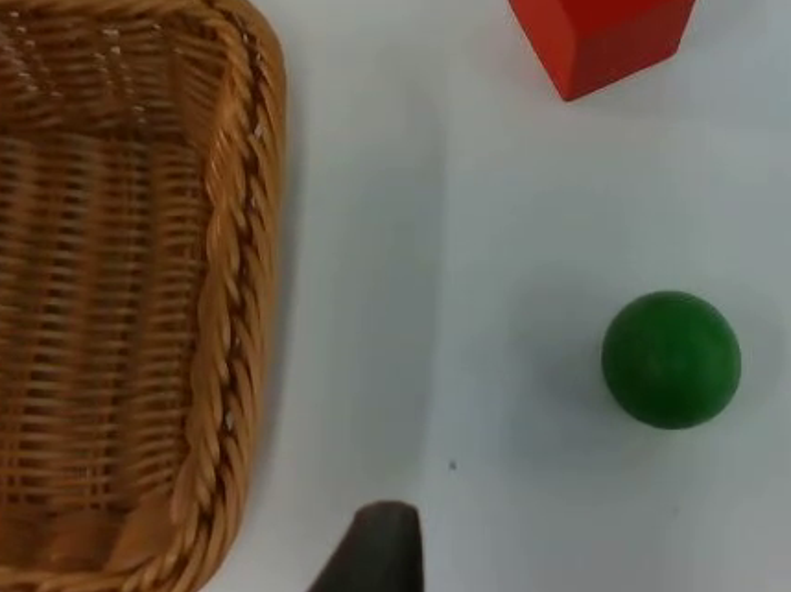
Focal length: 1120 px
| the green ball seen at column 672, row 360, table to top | 40mm |
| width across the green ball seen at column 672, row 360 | 43mm |
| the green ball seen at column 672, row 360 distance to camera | 343mm |
